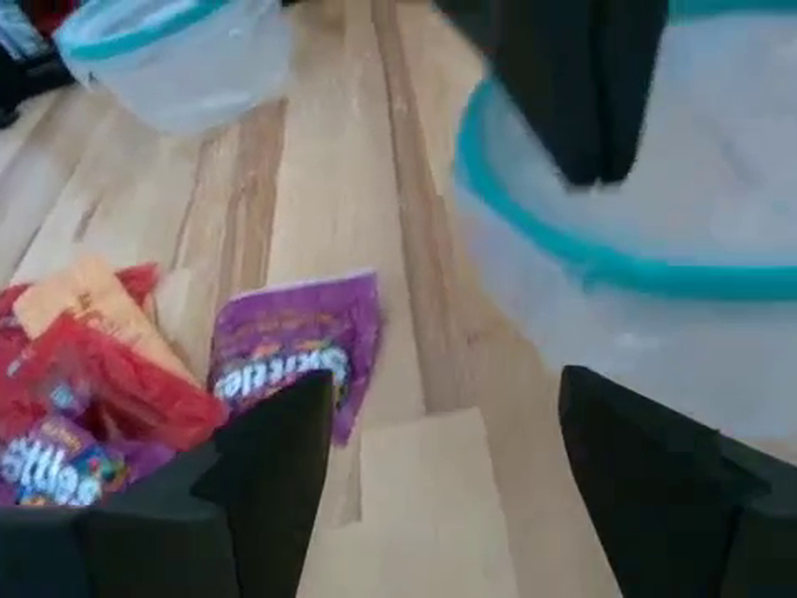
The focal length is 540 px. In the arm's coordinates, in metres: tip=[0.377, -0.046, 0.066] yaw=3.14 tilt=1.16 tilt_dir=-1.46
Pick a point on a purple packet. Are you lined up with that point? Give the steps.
Purple packet: pixel (293, 346)
Spot straight below the gripper: (493, 530)
Offset right in the image ≈ -0.065 m
Offset up in the image ≈ 0.070 m
Image right, in the arm's axes = (cos(yaw), sin(yaw)) = (cos(3.14), sin(3.14)) = (-1.000, 0.002)
Image up, in the arm's axes = (-sin(yaw), cos(yaw)) = (-0.002, -1.000)
Move = offset right * image right + offset up * image up = -0.065 * (-1.000, 0.002) + 0.070 * (-0.002, -1.000) = (0.065, -0.070) m
Target = tip + move = (0.377, -0.046) + (0.065, -0.070) = (0.442, -0.116) m
Distance to move = sqrt(0.065^2 + (-0.070)^2) = 0.096 m
Lined up (within 0.02 m)? 0.096 >= 0.02, so no
